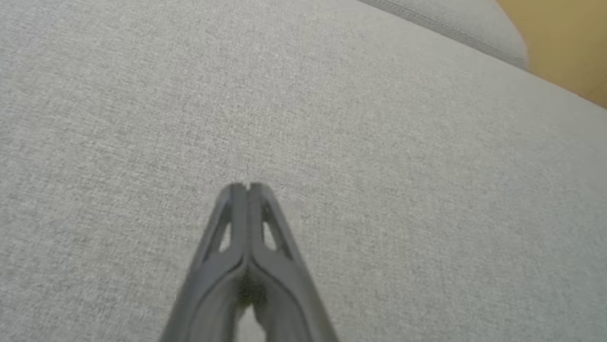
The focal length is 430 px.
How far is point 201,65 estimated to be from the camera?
0.794ft

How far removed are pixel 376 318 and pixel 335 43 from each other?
213mm

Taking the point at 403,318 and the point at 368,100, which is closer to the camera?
the point at 403,318

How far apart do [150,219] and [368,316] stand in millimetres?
102

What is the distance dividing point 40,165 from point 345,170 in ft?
0.49

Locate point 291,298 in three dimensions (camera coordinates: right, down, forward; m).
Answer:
(-0.002, 0.021, 0.072)

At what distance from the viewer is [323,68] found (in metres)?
0.29

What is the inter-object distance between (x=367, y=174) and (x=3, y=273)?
179 mm

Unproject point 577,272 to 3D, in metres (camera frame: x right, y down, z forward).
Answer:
(0.159, 0.060, 0.268)

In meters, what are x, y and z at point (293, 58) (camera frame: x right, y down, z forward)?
(-0.007, -0.076, 0.287)

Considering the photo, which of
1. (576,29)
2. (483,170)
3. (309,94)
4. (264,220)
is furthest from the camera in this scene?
(576,29)

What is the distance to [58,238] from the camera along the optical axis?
0.15 metres

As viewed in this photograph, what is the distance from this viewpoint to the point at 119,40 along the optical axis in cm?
22.8

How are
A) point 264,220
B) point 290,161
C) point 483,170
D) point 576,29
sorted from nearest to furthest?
point 264,220, point 290,161, point 483,170, point 576,29

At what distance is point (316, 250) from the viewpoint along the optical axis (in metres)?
0.20

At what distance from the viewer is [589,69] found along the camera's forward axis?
0.72 meters

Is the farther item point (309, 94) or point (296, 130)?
point (309, 94)

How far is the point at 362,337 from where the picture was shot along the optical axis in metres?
0.18

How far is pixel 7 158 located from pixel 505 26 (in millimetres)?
792

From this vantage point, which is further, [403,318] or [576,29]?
[576,29]

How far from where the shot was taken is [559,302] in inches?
9.69

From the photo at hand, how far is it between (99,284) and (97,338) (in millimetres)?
19

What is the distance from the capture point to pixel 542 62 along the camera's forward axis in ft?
2.62
